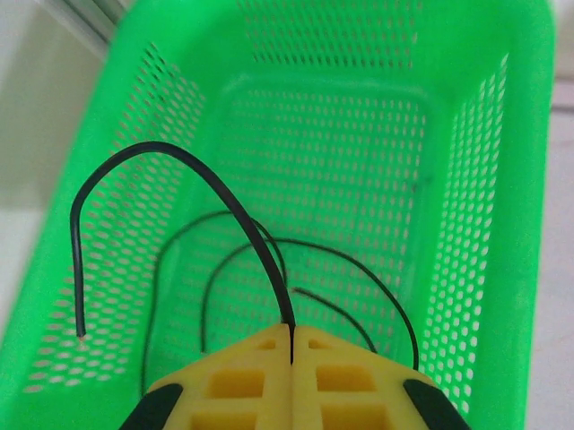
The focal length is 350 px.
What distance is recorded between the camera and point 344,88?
294mm

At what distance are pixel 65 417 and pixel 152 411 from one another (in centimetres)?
22.3

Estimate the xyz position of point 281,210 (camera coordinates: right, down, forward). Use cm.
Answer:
(-0.5, -0.4, 28.1)

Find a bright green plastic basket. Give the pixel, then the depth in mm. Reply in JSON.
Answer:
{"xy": [502, 179], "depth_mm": 169}

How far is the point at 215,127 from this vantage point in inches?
12.28

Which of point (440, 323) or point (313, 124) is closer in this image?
point (440, 323)

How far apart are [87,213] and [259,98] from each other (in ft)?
0.556

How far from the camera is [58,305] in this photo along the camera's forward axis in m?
0.215

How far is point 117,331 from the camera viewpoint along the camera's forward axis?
0.258 m

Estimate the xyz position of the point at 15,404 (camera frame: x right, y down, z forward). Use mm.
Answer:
(-153, 107, 197)

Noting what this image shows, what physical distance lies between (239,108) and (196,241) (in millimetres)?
122

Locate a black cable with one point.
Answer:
[180,152]

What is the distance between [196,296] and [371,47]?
9.23 inches

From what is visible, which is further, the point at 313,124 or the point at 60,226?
the point at 313,124

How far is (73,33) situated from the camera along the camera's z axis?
317 mm

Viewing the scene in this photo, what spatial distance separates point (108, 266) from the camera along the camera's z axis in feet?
0.807

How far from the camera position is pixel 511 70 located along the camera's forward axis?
18.4cm

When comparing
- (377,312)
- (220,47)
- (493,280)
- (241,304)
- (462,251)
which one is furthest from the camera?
(220,47)

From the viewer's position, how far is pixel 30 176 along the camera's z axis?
0.306m
